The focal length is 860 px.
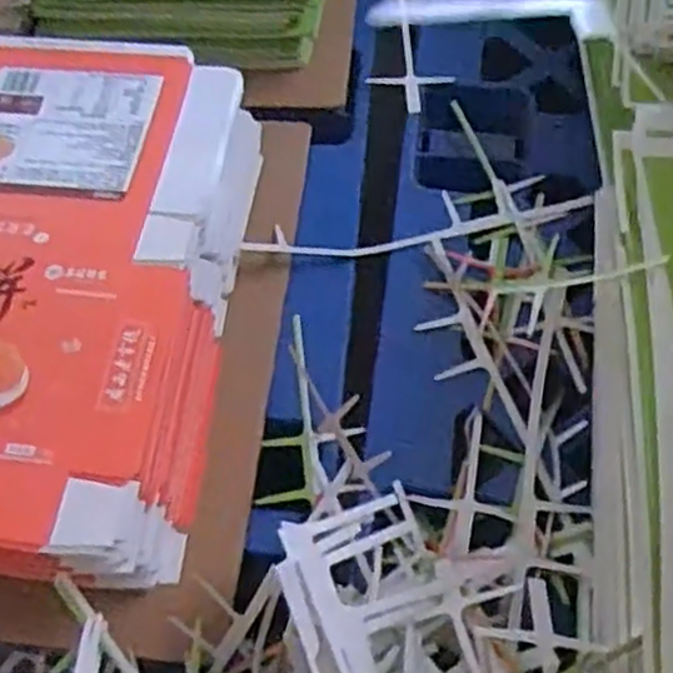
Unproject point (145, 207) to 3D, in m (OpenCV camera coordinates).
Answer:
(-0.156, -0.106, 0.695)

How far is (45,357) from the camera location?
61.9cm

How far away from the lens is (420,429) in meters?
0.750

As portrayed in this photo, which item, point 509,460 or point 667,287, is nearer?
point 667,287

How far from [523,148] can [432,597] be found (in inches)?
19.67

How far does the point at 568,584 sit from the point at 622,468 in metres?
0.102

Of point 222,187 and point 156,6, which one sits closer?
point 222,187

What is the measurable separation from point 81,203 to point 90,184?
0.92 inches

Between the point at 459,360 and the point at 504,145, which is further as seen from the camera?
the point at 504,145

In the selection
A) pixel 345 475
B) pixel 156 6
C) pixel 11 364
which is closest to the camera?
pixel 11 364

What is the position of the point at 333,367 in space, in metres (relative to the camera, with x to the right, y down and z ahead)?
(-0.003, 0.027, 0.782)

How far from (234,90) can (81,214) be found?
0.182 m

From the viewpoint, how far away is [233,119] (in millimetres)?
753

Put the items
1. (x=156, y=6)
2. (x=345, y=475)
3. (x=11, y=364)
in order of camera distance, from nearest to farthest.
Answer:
(x=11, y=364), (x=345, y=475), (x=156, y=6)

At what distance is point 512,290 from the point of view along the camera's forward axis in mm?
782

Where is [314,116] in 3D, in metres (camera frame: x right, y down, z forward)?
(-0.024, -0.241, 0.932)

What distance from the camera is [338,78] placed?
0.952 meters

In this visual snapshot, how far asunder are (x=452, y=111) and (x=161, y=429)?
49.4 centimetres

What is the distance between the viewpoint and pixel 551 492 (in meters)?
0.706

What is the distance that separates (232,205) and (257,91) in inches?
7.63

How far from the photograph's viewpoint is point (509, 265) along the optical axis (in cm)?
82.1

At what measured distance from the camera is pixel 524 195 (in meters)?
0.857

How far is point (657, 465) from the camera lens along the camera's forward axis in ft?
1.889
